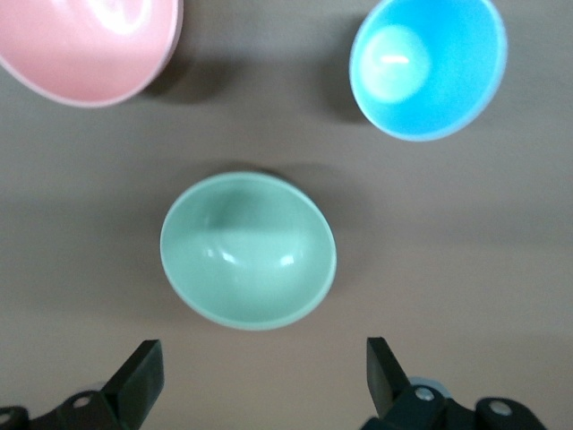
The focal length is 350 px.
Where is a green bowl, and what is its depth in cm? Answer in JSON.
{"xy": [249, 248], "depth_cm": 31.6}
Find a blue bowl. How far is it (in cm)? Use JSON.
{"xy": [428, 60], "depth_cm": 24.6}
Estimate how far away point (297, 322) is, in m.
0.36
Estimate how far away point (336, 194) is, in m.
0.30
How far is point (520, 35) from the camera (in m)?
0.24
